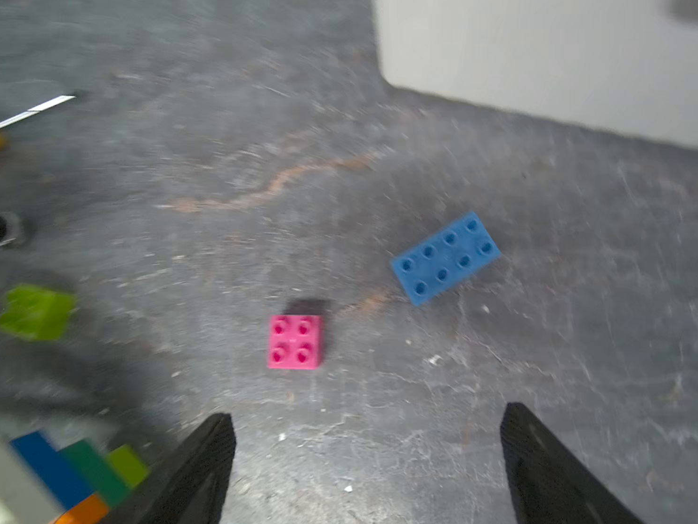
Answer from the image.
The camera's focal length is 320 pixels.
Of the lime square brick at pixel (36, 310) and the pink square brick at pixel (295, 341), the object with the smaller distance to the gripper's fingertips is the pink square brick.
Measured against the blue oblong brick at pixel (446, 257), the lime square brick at pixel (36, 310) falls to the left in the image.
The blue oblong brick at pixel (446, 257) is the target; the vertical direction the pink square brick at pixel (295, 341) needs to travel in the image is up.
